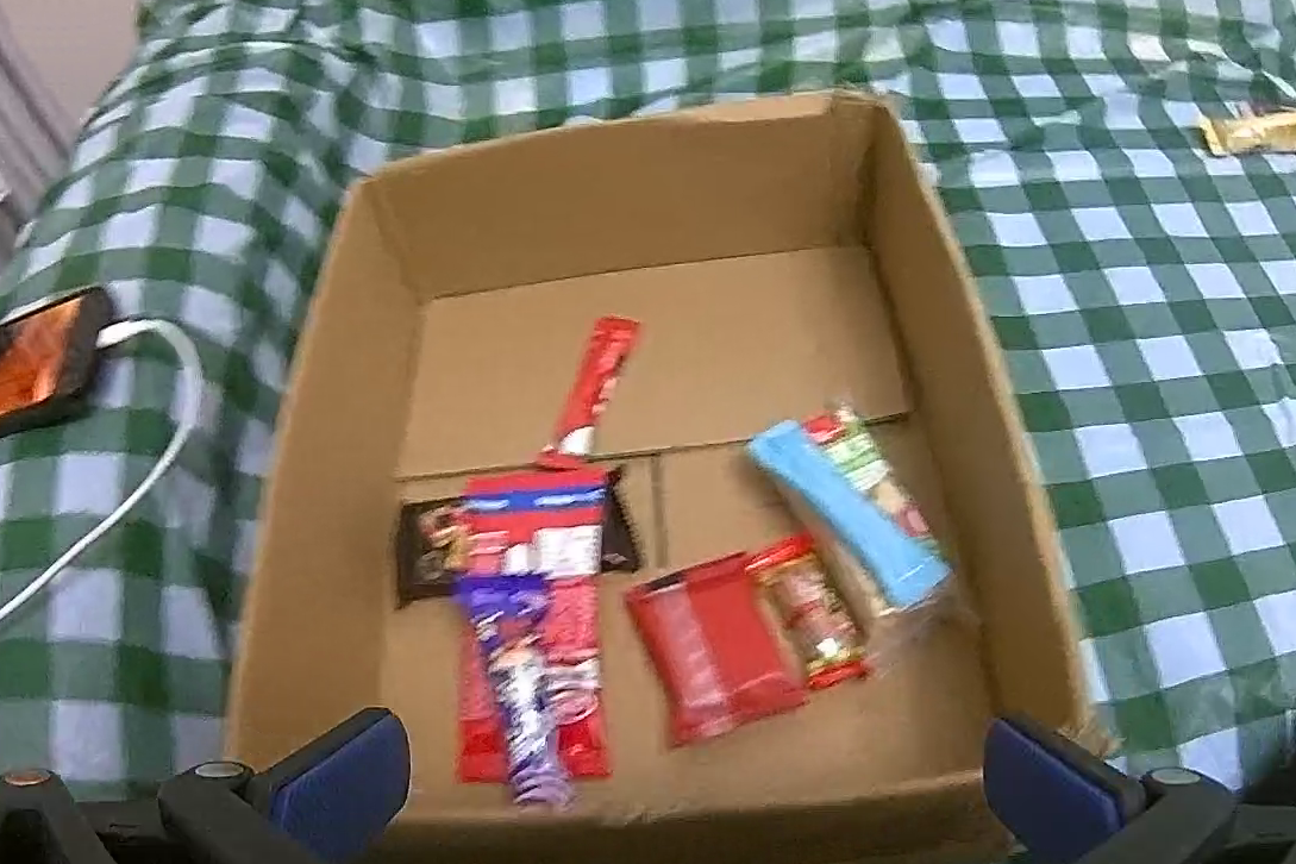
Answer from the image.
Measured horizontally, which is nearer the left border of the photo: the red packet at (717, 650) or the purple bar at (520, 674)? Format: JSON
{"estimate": "the purple bar"}

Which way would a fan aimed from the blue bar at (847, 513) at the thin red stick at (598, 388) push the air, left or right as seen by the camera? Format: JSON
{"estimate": "left"}

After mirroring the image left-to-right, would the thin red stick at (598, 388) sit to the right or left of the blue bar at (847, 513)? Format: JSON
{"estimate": "right"}

